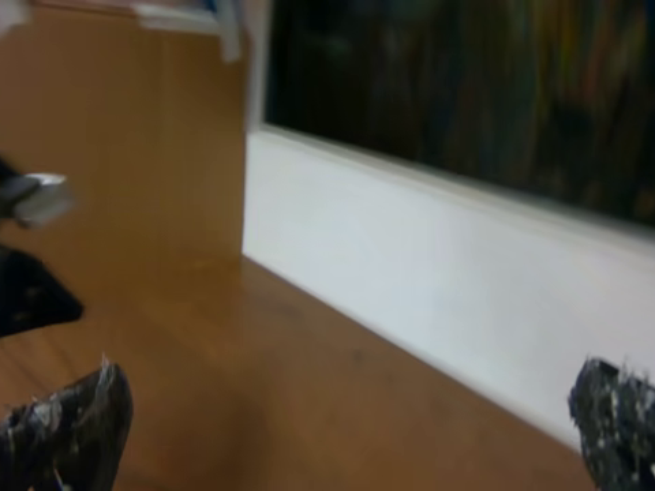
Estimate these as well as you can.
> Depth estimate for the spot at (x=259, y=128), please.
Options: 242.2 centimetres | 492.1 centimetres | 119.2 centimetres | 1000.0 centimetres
119.2 centimetres
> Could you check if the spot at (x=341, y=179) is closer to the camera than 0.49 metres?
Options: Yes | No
No
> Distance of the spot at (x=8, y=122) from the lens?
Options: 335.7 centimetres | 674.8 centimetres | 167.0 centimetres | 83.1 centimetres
83.1 centimetres
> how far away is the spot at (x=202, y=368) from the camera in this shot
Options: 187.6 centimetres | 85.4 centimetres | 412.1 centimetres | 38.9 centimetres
85.4 centimetres
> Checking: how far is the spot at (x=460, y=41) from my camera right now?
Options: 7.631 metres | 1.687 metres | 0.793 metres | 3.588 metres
0.793 metres
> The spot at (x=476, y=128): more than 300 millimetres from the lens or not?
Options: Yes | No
Yes
